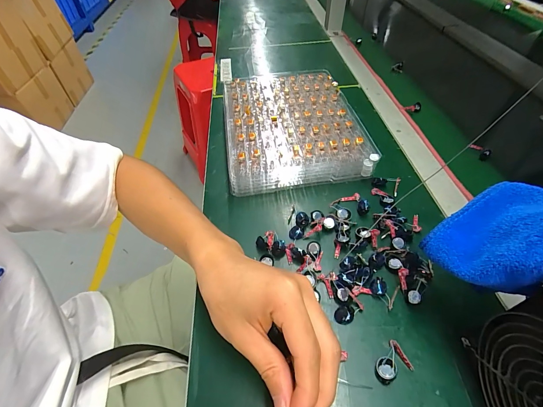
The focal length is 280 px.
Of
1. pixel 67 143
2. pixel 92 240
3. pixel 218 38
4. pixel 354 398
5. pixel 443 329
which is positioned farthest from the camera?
pixel 218 38

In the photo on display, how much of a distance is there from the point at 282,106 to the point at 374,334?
34.3 centimetres

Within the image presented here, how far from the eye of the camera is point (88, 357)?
1.250 ft

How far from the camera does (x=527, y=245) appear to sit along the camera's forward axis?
167 mm

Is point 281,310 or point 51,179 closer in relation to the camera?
point 281,310

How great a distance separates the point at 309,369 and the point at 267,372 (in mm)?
35

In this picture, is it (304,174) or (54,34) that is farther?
(54,34)

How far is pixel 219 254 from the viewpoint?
0.24m

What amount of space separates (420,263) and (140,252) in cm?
115.1

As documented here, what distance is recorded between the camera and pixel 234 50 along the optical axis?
698mm

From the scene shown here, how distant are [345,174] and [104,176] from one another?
0.985 feet

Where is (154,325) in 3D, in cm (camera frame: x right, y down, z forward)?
(-18.7, 19.5, 45.5)

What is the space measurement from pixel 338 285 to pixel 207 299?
128 mm

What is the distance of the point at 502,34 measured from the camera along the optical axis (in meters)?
0.97

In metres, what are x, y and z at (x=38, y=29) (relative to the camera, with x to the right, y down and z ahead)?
(-1.391, -1.043, 1.674)

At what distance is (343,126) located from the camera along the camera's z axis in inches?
16.04

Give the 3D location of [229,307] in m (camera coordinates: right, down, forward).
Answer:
(-0.031, 0.077, 0.209)

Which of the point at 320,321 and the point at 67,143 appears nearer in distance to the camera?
the point at 320,321

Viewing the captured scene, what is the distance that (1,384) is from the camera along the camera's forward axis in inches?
10.70

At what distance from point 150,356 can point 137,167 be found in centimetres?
28.2

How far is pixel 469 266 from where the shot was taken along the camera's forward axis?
0.19 metres

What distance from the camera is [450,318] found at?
259mm

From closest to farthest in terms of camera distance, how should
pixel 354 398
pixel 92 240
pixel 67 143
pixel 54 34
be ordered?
pixel 354 398, pixel 67 143, pixel 92 240, pixel 54 34
